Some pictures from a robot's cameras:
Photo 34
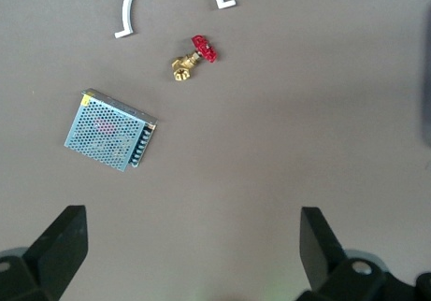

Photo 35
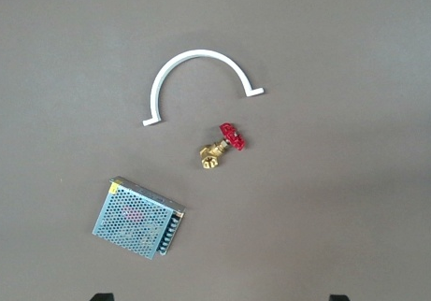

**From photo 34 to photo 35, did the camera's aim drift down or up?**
Up

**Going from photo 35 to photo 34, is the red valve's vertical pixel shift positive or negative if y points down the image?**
Negative

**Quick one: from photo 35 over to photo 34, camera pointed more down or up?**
Down

